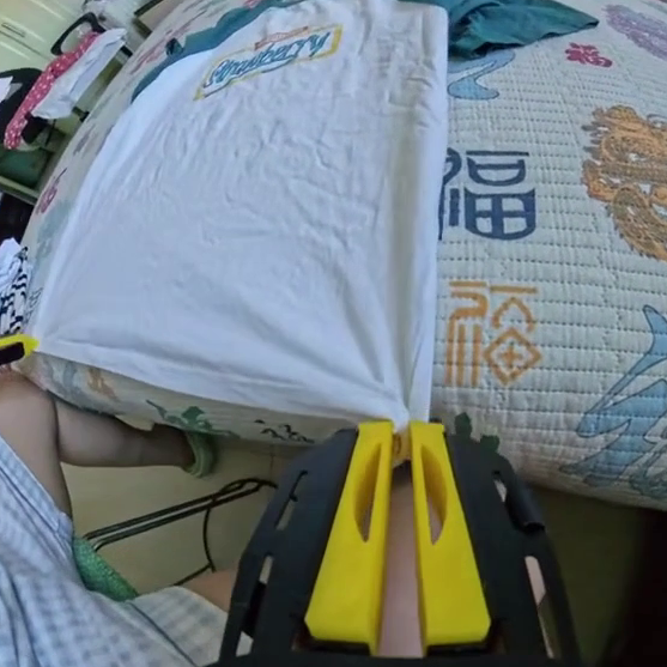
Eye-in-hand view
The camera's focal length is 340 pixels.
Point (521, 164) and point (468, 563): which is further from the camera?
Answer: point (521, 164)
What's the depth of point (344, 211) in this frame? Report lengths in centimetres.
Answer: 24.7cm
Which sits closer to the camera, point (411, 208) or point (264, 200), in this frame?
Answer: point (411, 208)
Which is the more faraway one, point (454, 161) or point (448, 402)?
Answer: point (454, 161)
